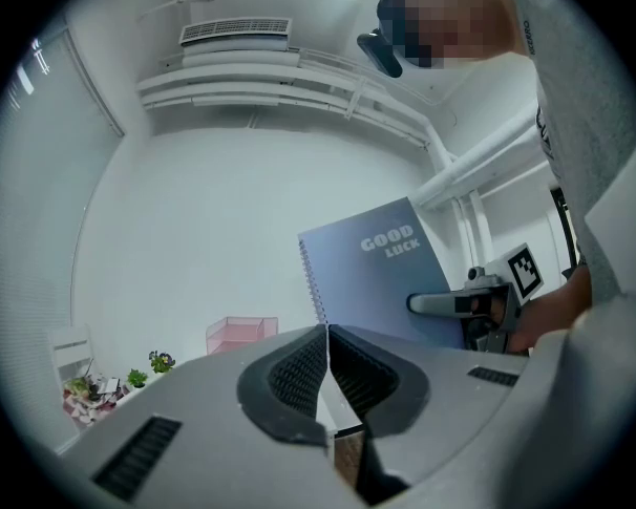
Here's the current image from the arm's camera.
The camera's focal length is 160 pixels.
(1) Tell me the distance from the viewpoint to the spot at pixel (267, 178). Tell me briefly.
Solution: The depth is 109.4 cm.
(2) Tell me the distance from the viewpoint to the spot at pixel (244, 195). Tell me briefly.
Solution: The depth is 103.0 cm.
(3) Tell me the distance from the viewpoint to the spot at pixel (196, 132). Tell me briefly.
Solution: The depth is 107.6 cm.
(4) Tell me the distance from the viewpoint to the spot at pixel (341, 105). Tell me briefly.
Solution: The depth is 101.4 cm.
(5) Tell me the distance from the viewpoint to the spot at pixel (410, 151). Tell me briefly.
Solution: The depth is 151.3 cm.
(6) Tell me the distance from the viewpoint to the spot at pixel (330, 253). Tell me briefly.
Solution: The depth is 19.5 cm.
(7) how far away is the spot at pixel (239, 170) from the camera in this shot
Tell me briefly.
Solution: It's about 106.9 cm away.
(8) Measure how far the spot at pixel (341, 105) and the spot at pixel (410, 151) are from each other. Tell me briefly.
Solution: It comes to 104.7 cm.
